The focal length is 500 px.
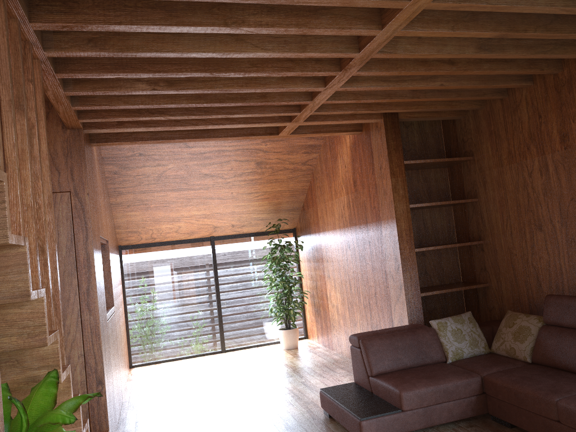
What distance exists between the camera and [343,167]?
520 cm

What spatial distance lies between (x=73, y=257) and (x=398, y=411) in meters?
2.41

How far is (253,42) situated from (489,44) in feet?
4.70

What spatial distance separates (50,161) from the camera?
3486 millimetres

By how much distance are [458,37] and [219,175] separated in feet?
11.2

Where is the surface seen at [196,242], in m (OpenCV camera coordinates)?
(-1.35, 0.32, 6.70)

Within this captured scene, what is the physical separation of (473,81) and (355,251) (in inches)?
83.3

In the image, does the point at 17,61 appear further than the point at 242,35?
No

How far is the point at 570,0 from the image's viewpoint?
243cm

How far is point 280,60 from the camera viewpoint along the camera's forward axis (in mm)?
2880

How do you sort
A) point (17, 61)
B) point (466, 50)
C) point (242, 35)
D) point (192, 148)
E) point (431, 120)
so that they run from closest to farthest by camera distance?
point (17, 61), point (242, 35), point (466, 50), point (431, 120), point (192, 148)

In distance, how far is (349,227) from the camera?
5.20m

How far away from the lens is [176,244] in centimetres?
662

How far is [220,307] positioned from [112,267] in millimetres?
1922

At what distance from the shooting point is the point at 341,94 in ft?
11.8

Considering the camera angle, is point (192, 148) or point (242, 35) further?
point (192, 148)

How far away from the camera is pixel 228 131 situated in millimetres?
4317

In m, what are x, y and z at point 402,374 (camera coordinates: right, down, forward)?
(0.74, 1.09, 3.49)

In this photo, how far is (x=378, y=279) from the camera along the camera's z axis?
15.2ft

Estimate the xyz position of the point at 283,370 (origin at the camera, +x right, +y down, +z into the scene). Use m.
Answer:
(-0.14, 1.61, 5.29)

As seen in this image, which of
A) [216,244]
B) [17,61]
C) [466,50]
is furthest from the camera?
[216,244]

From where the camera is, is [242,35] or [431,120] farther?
[431,120]

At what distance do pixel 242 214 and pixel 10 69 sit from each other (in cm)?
475
